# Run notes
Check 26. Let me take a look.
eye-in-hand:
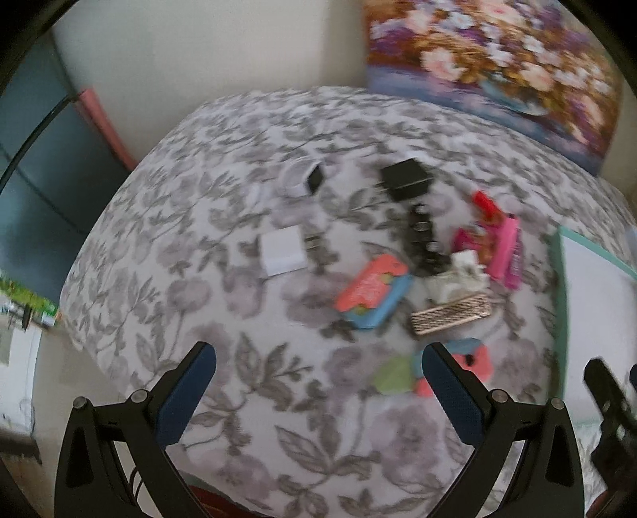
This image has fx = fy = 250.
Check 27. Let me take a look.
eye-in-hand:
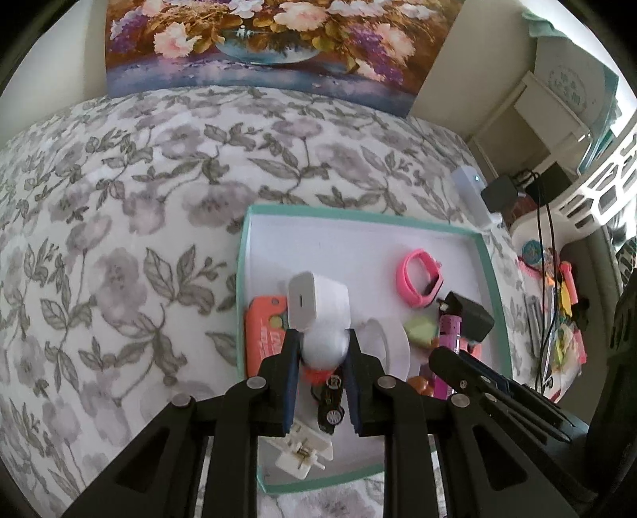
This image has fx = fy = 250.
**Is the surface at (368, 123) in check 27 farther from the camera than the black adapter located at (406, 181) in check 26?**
yes

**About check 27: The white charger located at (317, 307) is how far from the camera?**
16 centimeters

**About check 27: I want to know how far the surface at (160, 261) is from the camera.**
19 centimeters

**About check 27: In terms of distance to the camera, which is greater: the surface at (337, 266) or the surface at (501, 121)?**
the surface at (501, 121)

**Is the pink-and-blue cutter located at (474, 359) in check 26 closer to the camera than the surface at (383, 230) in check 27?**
yes

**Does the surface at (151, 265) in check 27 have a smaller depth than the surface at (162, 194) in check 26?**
yes

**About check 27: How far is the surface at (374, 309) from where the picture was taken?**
22 centimeters

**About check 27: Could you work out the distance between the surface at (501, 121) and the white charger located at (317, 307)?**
66 centimeters

